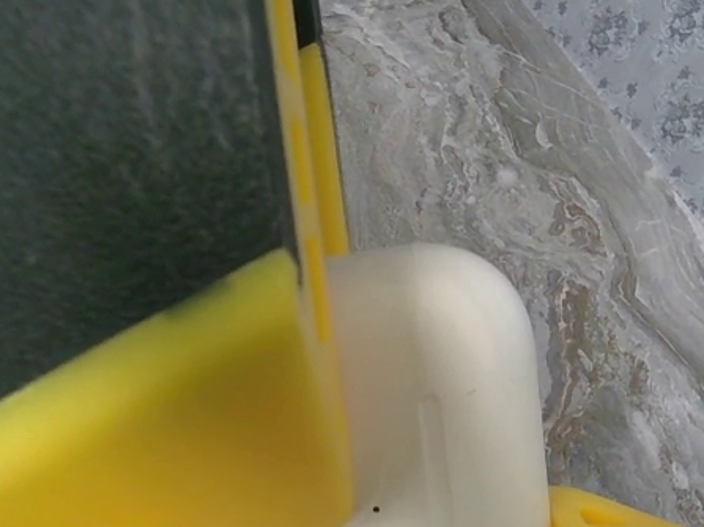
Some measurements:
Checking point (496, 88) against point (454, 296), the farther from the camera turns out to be point (496, 88).
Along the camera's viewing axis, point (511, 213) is 46.7 centimeters out.
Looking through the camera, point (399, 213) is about 43.5 centimeters away.
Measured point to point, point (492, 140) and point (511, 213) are 7.4 centimeters apart.
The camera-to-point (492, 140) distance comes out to 50.5 centimeters.
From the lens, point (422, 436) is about 6.9 centimeters away.
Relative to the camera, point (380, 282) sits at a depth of 7.2 centimeters.
